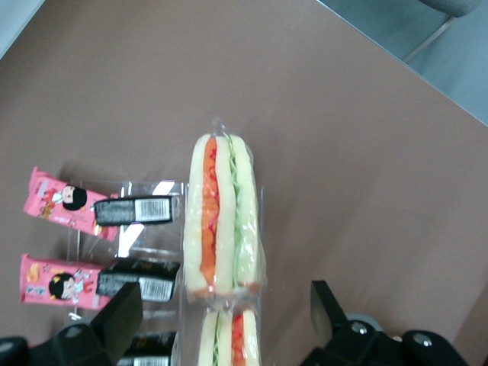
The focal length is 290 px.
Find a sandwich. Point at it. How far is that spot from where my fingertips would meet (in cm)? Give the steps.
Where the fingertips would meet: at (228, 284), depth ≈ 15.5 cm
Sandwich: at (229, 338), depth ≈ 26.1 cm
Ahead = object depth − fingertip depth = 26.1 − 15.5 = 10.6 cm
Right of the fingertips ≈ -0.6 cm
Down from the fingertips ≈ 8.6 cm
Straight-line distance = √(ahead² + right² + down²) = √(10.6² + (-0.6)² + 8.6²) = 13.7 cm
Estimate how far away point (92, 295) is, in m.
0.35
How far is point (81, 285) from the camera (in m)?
0.35
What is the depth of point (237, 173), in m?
0.24
